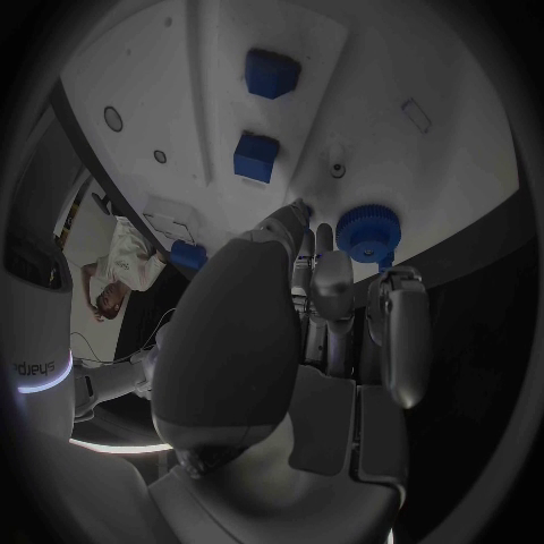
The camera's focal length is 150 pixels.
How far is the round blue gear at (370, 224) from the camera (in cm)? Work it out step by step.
Actual size ≈ 4.8 cm
Opposite edges: (358, 261), (377, 204)
Size in pixels = √((377 - 358)² + (261 - 204)²) = 60 px
Depth = focal length × actual size / size in pixels = 150 × 4.8 / 60 = 12.0 cm
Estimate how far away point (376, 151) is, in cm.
7.0
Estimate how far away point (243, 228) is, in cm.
17.8
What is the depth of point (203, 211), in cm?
16.2
